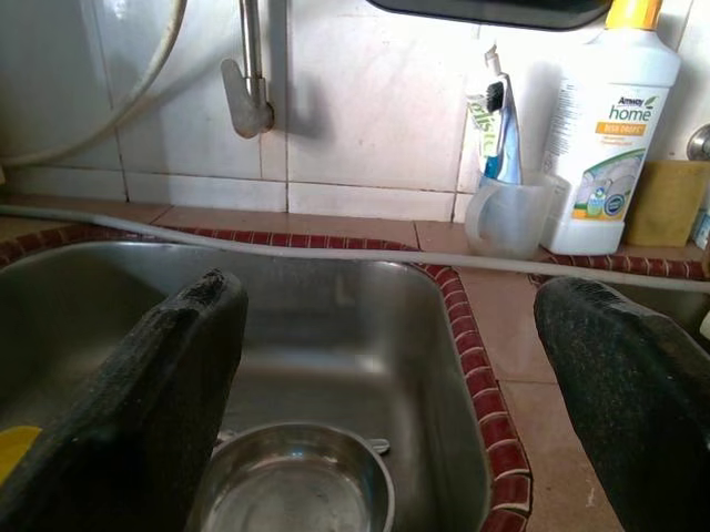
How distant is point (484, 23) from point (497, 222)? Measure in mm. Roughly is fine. 203
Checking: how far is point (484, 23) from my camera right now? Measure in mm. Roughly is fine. 440
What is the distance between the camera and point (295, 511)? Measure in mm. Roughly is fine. 354
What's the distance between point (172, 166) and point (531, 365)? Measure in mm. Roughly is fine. 435
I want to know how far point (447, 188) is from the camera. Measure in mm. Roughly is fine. 516
